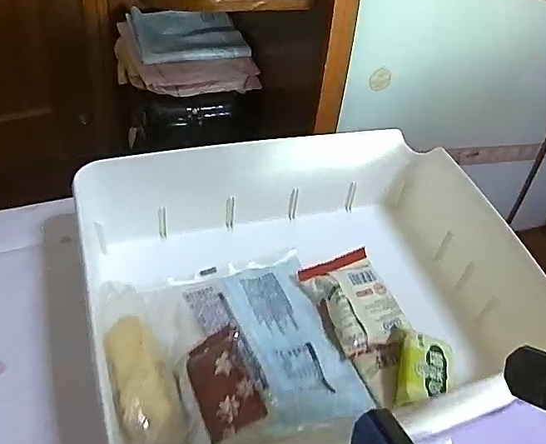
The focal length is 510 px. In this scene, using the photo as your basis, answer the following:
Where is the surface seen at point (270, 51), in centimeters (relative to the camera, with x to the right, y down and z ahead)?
(0.5, -37.3, 108.5)

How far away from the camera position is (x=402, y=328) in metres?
0.368

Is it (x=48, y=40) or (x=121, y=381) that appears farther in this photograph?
(x=48, y=40)

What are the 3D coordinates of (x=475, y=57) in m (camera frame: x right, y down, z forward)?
(0.459, -0.364, 1.033)

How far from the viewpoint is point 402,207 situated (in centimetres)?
49.9

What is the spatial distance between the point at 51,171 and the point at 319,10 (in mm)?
1030

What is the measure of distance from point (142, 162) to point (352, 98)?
0.695 m

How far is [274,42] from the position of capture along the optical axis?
1.050 meters

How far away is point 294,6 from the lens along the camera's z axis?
864mm

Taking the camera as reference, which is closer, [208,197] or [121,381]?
[121,381]

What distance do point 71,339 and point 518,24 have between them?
111.1cm

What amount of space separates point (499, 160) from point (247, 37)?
739 mm

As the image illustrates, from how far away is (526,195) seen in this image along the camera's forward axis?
1.481 m

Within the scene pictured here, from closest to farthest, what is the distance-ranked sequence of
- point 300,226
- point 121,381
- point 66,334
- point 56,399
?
point 121,381, point 56,399, point 66,334, point 300,226

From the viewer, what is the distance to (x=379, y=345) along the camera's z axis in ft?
1.176

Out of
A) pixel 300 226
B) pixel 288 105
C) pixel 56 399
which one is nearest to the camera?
pixel 56 399

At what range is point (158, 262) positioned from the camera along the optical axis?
0.417 m

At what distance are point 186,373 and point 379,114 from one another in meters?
0.854

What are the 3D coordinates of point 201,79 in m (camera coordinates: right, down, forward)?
(-0.150, -0.321, 1.117)

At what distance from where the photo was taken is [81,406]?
31.4 cm

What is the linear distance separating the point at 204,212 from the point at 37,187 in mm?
1202

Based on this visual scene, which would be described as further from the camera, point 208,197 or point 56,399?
point 208,197

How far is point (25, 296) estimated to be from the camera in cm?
37.2
